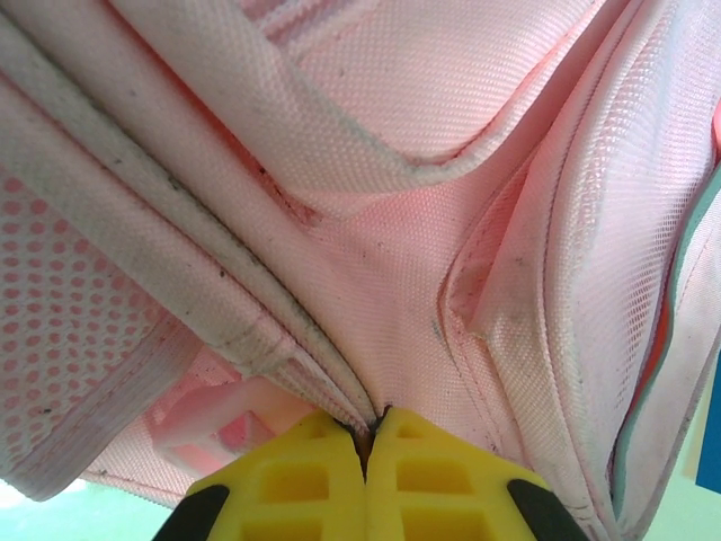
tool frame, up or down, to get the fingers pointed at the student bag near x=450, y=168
Up.
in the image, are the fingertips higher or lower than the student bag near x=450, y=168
Lower.
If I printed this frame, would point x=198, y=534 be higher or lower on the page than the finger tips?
Lower.
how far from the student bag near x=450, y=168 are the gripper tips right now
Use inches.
2.2 inches.
